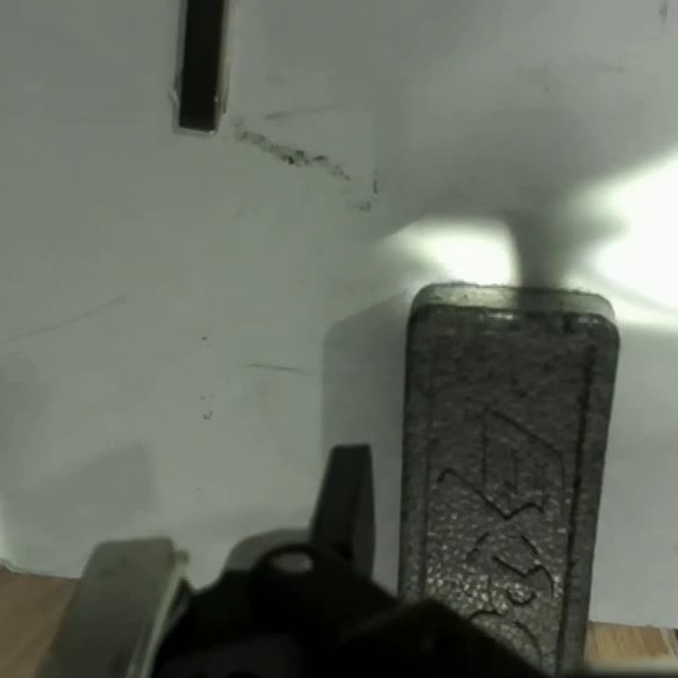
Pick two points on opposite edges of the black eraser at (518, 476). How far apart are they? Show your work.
Physical span ≈ 4.9 cm
Endpoints: (403, 463), (601, 486)
Apparent span = sqrt((601 - 403)^2 + (486 - 463)^2) = 199 px
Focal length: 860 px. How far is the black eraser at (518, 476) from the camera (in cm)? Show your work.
Depth = focal length * physical span / apparent span = 860 * 4.9 / 199 = 21.2 cm
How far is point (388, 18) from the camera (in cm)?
21.0
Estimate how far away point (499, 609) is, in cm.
22.2
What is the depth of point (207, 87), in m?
0.22
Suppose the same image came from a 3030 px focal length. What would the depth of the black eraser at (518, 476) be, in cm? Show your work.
Depth = focal length * physical span / apparent span = 3030 * 4.9 / 199 = 74.6 cm
